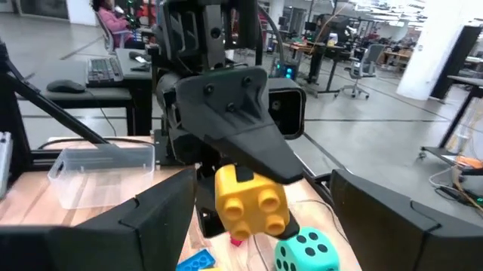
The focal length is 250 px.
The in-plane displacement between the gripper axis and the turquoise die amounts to 3.8 in to the right and 10.1 in down.
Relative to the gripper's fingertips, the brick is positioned 0.3 in to the left, 0.3 in down and 0.1 in back.
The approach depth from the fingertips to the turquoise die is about 8.3 in.
